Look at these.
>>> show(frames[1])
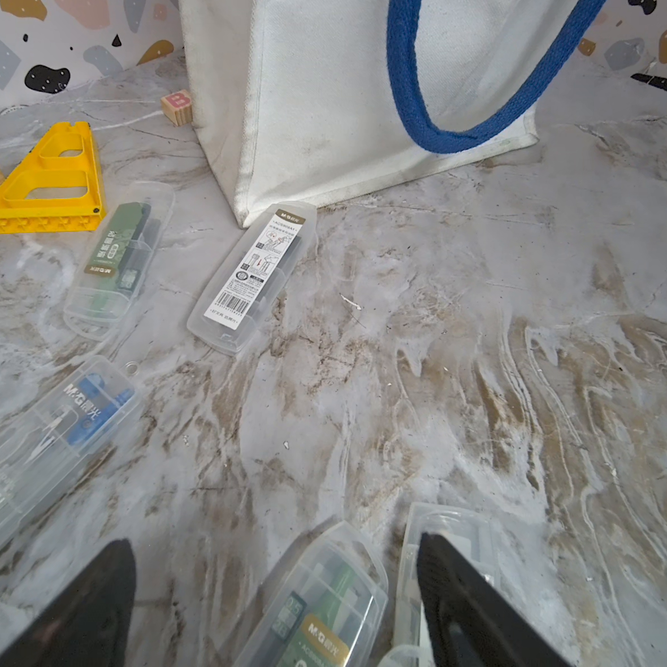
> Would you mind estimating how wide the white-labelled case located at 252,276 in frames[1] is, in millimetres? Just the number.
46
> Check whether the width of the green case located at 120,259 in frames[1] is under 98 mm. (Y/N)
Y.
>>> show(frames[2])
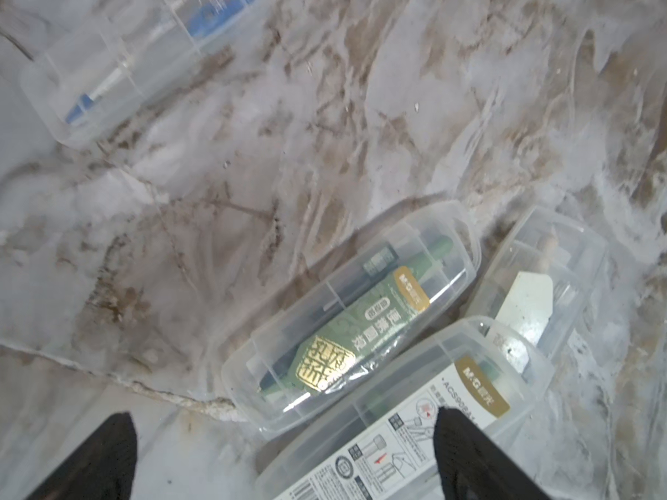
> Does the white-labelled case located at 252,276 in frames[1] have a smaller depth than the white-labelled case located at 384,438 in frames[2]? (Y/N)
N.
